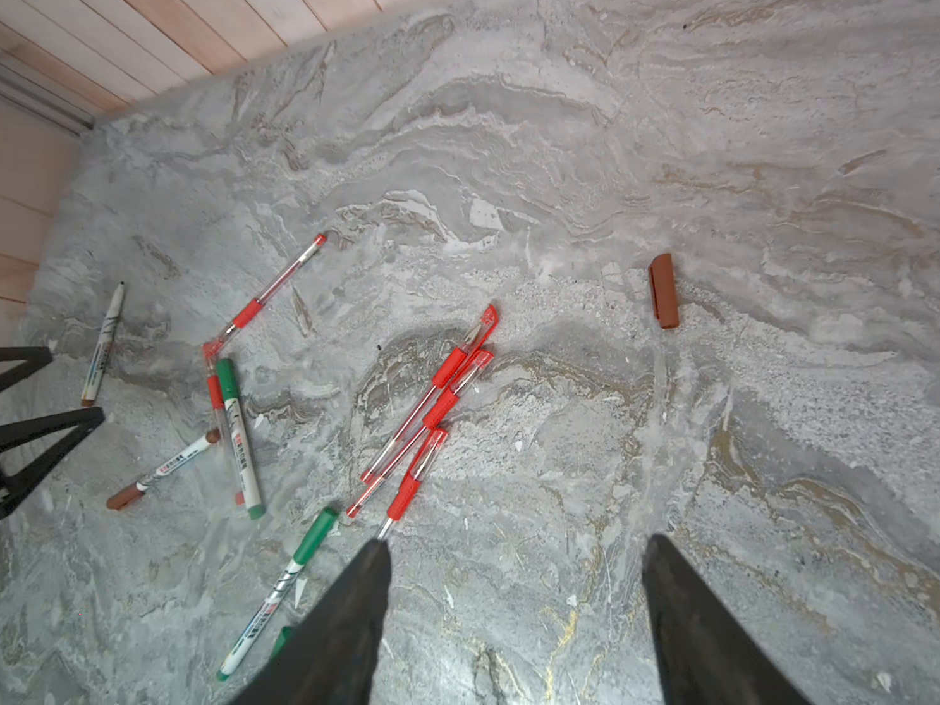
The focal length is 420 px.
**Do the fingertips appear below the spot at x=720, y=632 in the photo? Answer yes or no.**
No.

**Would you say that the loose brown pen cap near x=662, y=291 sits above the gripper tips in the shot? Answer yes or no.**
Yes.

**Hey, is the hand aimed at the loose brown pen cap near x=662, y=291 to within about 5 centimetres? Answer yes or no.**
No.

